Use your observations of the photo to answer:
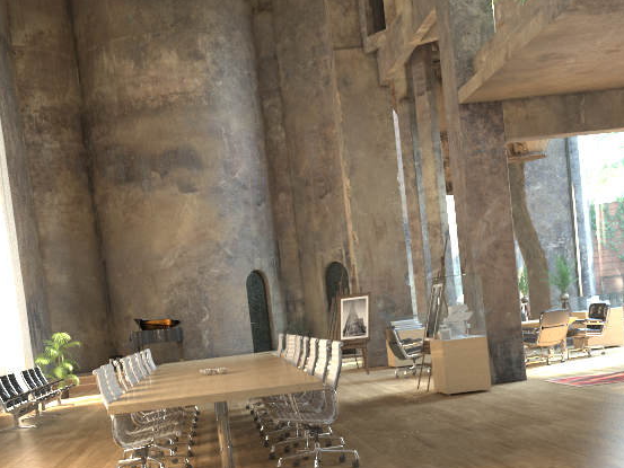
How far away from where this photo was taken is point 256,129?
28.6 meters

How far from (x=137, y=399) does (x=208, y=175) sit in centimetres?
1991

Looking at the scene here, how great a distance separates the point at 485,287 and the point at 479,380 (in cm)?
158

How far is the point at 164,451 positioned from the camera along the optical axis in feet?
33.4

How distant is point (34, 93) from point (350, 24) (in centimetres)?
1013

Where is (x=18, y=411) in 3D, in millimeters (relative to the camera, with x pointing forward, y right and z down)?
(14760, -4445, 2652)

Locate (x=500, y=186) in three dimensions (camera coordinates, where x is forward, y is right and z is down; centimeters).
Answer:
(1396, 259, -63)

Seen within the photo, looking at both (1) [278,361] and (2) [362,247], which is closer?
(1) [278,361]

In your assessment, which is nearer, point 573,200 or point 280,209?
point 280,209

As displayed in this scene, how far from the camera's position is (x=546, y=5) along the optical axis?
437 inches

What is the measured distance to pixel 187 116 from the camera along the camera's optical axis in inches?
1069

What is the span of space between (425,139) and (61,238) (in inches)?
452

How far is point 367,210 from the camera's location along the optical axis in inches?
820

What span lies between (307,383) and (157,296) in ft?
65.5

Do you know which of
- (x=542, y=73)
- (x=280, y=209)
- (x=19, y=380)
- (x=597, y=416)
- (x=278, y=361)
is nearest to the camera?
(x=597, y=416)

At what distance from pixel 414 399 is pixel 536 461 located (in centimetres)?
564

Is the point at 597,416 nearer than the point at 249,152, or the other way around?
the point at 597,416

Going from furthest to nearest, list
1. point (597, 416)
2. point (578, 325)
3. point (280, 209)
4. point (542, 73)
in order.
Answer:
point (280, 209) → point (578, 325) → point (542, 73) → point (597, 416)

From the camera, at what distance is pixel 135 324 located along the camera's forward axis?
27.1m

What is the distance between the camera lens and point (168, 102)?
1068 inches

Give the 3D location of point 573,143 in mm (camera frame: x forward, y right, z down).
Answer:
(32106, 8197, -2754)

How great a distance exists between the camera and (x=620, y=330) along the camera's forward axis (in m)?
18.5

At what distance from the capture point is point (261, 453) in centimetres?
919
